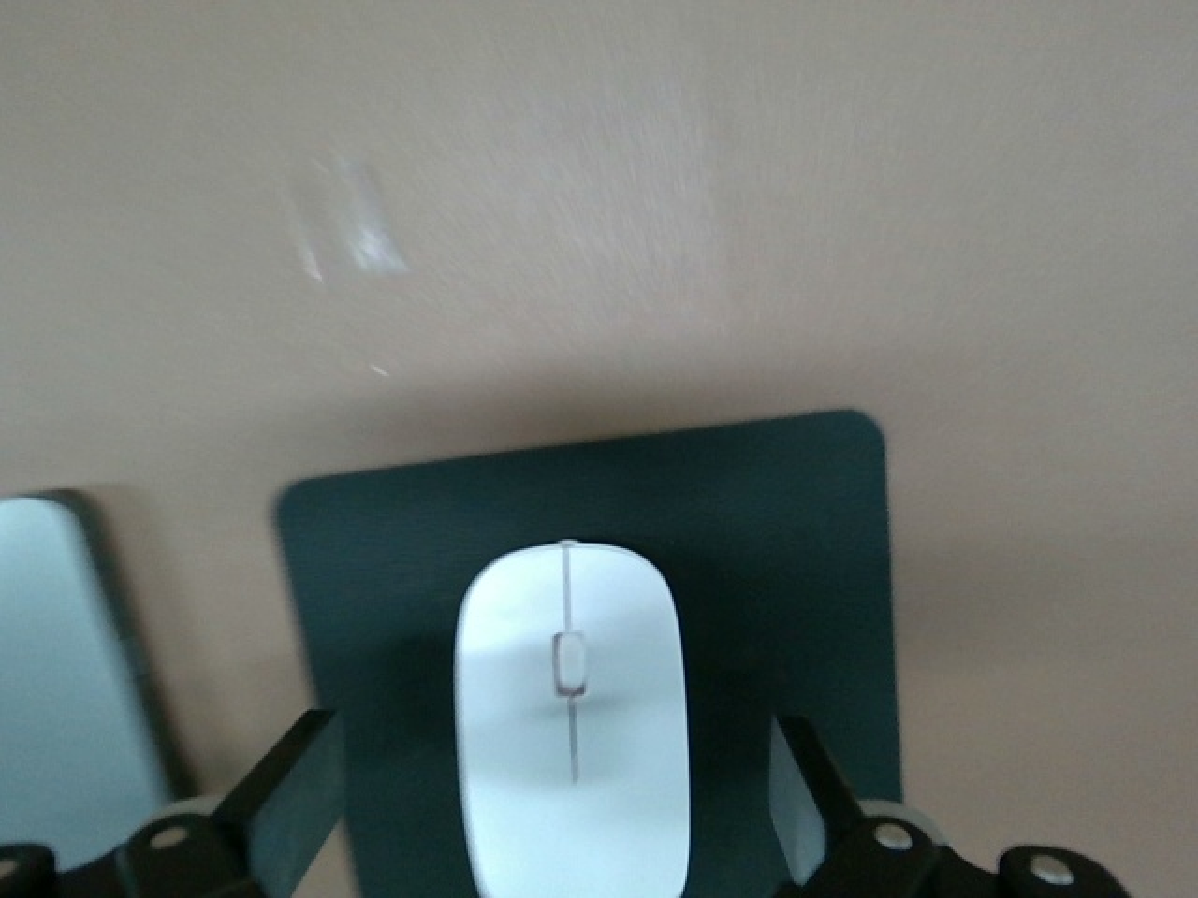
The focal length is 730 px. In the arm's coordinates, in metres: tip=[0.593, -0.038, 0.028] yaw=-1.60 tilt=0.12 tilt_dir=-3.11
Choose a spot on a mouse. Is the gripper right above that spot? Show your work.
Mouse: pixel (568, 644)
Where the gripper would land: (563, 690)
Gap right in the image: about 0.001 m
Gap up in the image: about 0.011 m
Image right, in the arm's axes = (cos(yaw), sin(yaw)) = (cos(-1.60), sin(-1.60)) = (-0.029, -1.000)
Image up, in the arm's axes = (-sin(yaw), cos(yaw)) = (1.000, -0.029)
Move = gap right * image right + gap up * image up = 0.001 * (-0.029, -1.000) + 0.011 * (1.000, -0.029) = (0.011, -0.001) m
New position = tip + move = (0.593, -0.038) + (0.011, -0.001) = (0.604, -0.039) m
Distance to move = sqrt(0.011^2 + (-0.001)^2) = 0.011 m
Lined up (within 0.02 m)? 0.011 < 0.02, so yes
